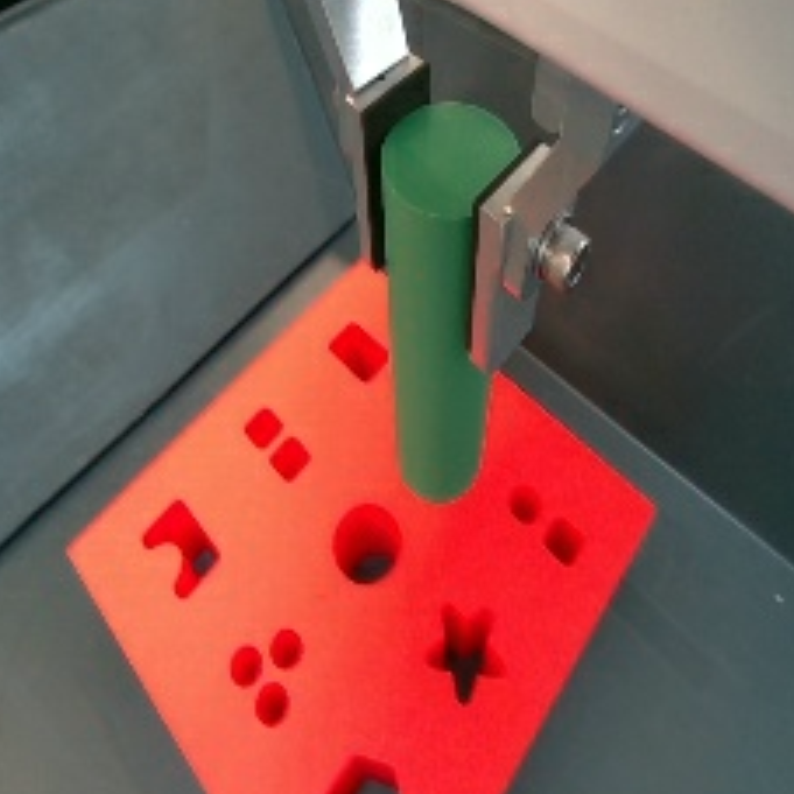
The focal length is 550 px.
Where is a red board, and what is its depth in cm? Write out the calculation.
Pixel: (306, 627)
Opposite edges: (187, 433), (527, 749)
Size in the image = sqrt((527 - 187)^2 + (749 - 433)^2) = 464 px
True size ≈ 22.7 cm
Distance = focal length * true size / size in the image = 550 * 22.7 / 464 = 26.9 cm
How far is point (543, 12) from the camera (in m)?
0.078
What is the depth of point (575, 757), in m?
0.287
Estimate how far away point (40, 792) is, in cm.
28.4
